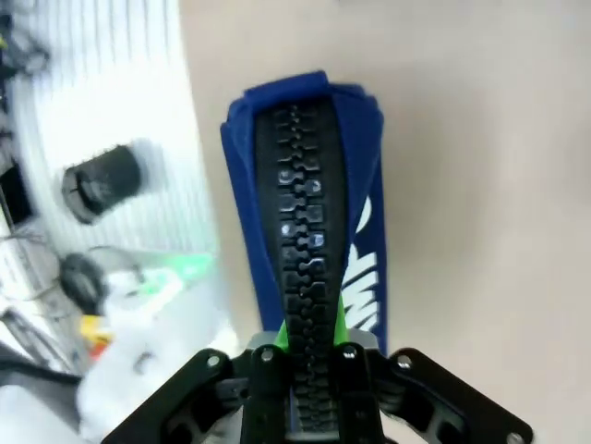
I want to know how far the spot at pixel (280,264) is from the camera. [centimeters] Approximately 10.3 cm
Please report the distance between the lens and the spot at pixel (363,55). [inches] Approximately 7.4 in
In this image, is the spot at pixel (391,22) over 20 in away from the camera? No
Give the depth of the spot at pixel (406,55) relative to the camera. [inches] Approximately 7.2 in
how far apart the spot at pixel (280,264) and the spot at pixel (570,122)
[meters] Approximately 0.219 m
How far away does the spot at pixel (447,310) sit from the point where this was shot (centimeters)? Approximately 25.5 cm
